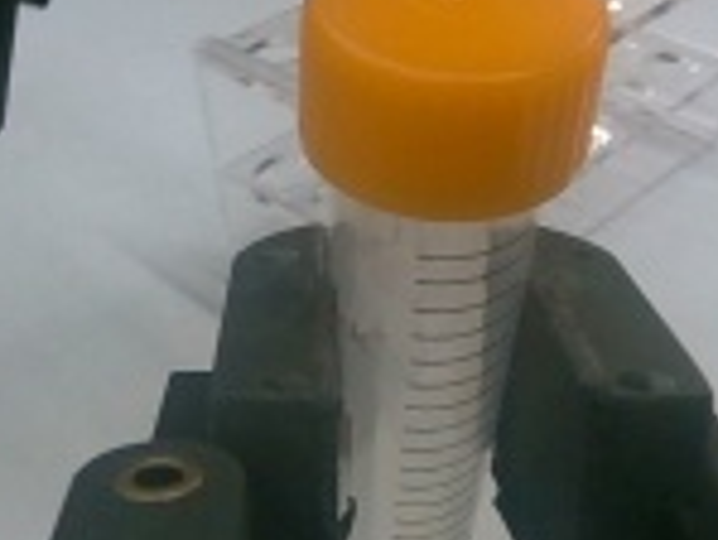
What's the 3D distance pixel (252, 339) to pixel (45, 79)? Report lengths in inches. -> about 14.7 inches
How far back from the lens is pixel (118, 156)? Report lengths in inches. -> about 14.9 inches
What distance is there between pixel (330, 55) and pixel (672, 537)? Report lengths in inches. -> about 1.8 inches
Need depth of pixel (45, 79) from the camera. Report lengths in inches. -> about 16.9 inches
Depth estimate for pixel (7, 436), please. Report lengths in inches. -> about 10.8 inches
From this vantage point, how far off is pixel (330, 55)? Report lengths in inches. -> about 2.8 inches
